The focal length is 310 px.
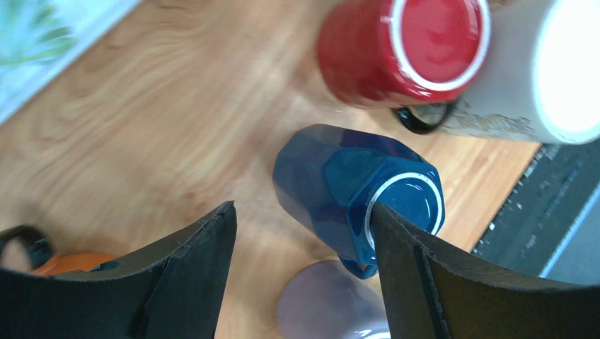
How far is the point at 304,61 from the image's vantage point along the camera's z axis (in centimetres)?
23.6

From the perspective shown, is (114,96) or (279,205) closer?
(114,96)

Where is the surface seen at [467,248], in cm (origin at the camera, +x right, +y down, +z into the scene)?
(17.8, 8.3, 33.4)

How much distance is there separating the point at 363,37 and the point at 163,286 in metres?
0.164

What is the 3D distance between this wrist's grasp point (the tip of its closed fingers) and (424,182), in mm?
64

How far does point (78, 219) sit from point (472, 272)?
233 millimetres

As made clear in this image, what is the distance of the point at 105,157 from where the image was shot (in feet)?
0.663

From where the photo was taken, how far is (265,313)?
0.868 feet

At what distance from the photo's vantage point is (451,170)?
1.004ft

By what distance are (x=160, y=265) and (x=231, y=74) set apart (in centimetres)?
17.5

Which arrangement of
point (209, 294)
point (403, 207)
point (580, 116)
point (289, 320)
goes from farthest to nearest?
point (289, 320) > point (580, 116) > point (403, 207) > point (209, 294)

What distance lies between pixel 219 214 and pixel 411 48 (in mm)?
135

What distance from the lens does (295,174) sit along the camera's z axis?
202 millimetres

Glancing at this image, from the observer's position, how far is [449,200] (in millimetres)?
313

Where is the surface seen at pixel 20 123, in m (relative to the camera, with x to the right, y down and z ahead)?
(-0.173, -0.029, 0.183)

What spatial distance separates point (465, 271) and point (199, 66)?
20.3 cm

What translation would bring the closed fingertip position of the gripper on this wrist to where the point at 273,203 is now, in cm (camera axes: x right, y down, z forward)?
(-2.4, 0.8, 9.9)

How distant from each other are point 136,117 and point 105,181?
4.8cm

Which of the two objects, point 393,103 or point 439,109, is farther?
point 439,109

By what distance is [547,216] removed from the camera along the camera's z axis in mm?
365

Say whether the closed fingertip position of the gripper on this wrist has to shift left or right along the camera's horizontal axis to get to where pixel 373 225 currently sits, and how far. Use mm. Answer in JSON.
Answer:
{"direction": "right", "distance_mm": 33}

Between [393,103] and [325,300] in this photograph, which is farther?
[325,300]

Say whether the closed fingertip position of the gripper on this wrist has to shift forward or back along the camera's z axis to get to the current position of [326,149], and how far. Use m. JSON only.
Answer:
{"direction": "forward", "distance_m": 0.038}

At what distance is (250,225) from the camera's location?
245mm

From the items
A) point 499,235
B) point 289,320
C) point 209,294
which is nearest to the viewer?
point 209,294

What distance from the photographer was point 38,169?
0.191m

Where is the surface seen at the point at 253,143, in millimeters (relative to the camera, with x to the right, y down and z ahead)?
(-40, -23, 234)
